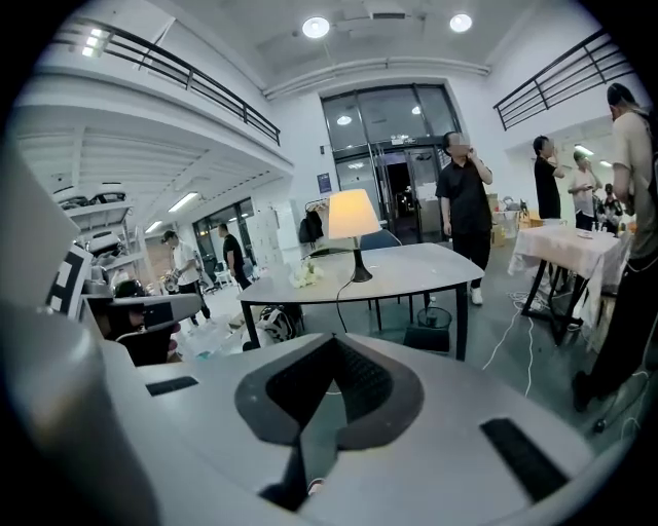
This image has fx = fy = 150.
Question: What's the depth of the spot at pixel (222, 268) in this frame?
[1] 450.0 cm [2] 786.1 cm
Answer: [1]

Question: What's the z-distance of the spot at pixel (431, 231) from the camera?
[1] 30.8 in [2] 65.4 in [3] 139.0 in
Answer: [3]

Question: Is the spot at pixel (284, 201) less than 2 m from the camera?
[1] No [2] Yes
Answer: [1]

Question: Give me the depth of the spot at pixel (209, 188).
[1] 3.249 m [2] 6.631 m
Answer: [1]

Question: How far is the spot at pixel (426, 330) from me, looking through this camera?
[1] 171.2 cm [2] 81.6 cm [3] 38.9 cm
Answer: [2]

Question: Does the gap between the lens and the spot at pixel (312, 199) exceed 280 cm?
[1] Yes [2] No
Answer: [1]

